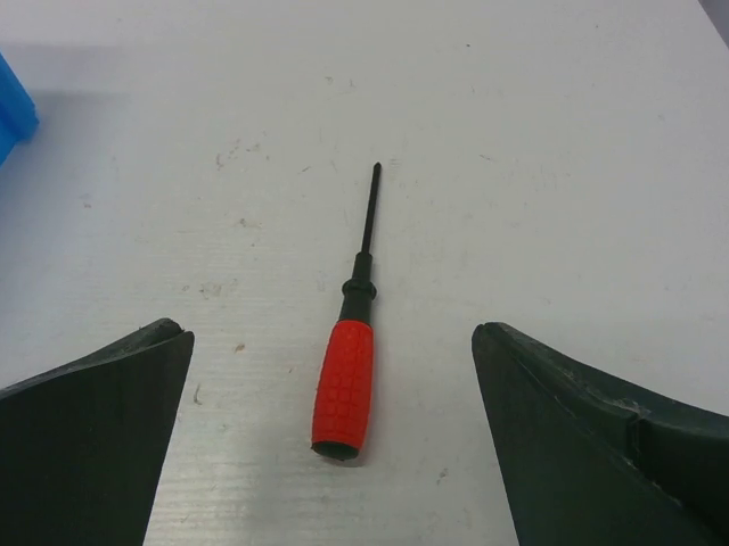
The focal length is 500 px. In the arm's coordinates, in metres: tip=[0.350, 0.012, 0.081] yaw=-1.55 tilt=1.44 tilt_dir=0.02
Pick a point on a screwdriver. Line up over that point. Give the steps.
Screwdriver: at (342, 403)
Spot straight below the gripper: (338, 395)
Gap right in the image ≈ 0.002 m
Gap up in the image ≈ -0.004 m
Image right, in the arm's axes = (cos(yaw), sin(yaw)) = (cos(-1.55), sin(-1.55)) = (0.021, -1.000)
Image up, in the arm's axes = (-sin(yaw), cos(yaw)) = (1.000, 0.021)
Move = gap right · image right + gap up · image up = 0.002 · (0.021, -1.000) + (-0.004) · (1.000, 0.021) = (-0.004, -0.002) m
Goal = tip + move = (0.350, 0.012) + (-0.004, -0.002) = (0.346, 0.010) m
Length of the move = √((-0.004)² + (-0.002)²) = 0.004 m
Lined up to begin with (within 0.02 m)? 0.004 < 0.02, so yes
